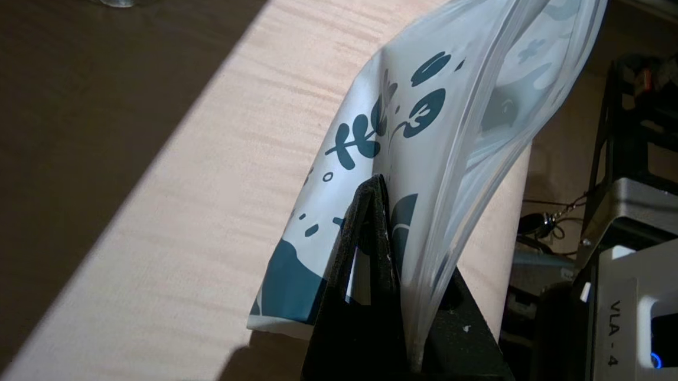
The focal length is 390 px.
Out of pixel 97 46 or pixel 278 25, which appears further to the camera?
pixel 278 25

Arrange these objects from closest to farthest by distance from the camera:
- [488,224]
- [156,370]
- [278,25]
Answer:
1. [156,370]
2. [488,224]
3. [278,25]

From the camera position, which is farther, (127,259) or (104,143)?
(104,143)

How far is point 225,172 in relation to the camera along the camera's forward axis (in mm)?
205

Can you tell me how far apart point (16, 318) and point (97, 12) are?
0.576ft

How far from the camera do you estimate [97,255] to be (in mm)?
178

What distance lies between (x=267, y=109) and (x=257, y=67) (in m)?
0.031

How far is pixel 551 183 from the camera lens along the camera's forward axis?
118.9 centimetres

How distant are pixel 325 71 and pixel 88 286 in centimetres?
17.3

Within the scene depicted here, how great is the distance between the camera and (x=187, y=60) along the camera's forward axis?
0.760 ft

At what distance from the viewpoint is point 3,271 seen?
16.9cm

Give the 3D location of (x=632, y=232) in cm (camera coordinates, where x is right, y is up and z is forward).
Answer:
(32.3, -4.6, 40.5)

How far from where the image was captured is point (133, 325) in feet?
0.551

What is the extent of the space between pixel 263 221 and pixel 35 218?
103 mm

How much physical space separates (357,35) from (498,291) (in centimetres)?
18.6

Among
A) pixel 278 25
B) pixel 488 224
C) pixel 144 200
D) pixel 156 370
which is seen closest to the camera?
pixel 156 370

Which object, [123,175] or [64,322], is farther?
[123,175]

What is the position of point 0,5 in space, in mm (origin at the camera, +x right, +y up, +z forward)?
(-191, 105, 227)

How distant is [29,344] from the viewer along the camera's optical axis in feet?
0.523

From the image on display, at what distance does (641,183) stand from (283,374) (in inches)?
18.08

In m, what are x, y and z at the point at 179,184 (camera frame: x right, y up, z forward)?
(-0.081, 0.003, 0.198)

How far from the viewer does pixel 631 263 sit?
1.168 ft

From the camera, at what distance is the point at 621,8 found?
1160mm
